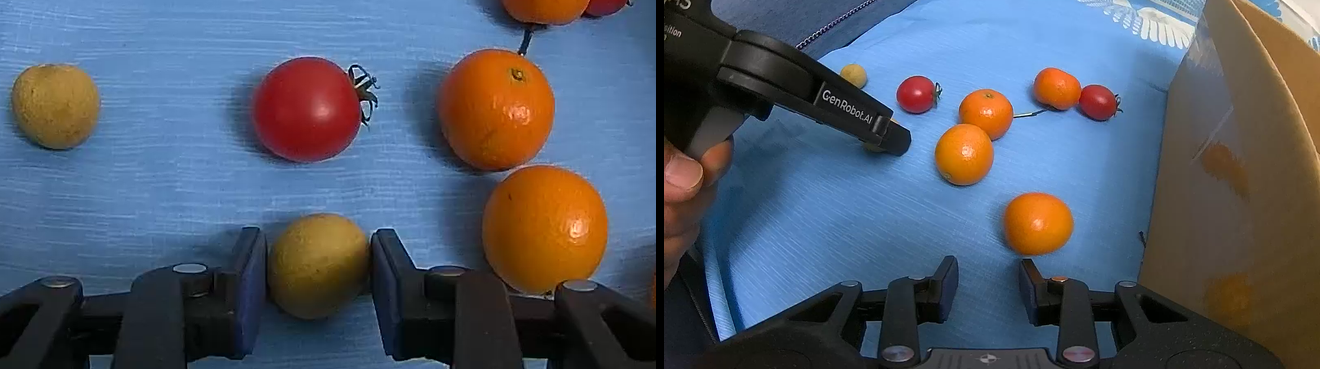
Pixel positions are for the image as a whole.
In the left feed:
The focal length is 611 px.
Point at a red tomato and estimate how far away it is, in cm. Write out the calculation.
Position in the image: (307, 110)
Edges: (313, 56), (313, 162)
Size in pixels = 162 − 56 = 106 px
Real size ≈ 3.1 cm
Depth = focal length × real size ÷ size in pixels = 611 × 3.1 ÷ 106 = 17.9 cm
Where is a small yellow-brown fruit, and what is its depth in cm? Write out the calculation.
Position in the image: (319, 266)
Edges: (319, 213), (319, 319)
Size in pixels = 319 − 213 = 106 px
Real size ≈ 2.6 cm
Depth = focal length × real size ÷ size in pixels = 611 × 2.6 ÷ 106 = 15.0 cm
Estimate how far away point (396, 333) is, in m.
0.100
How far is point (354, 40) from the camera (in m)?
0.215
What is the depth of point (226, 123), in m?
0.189
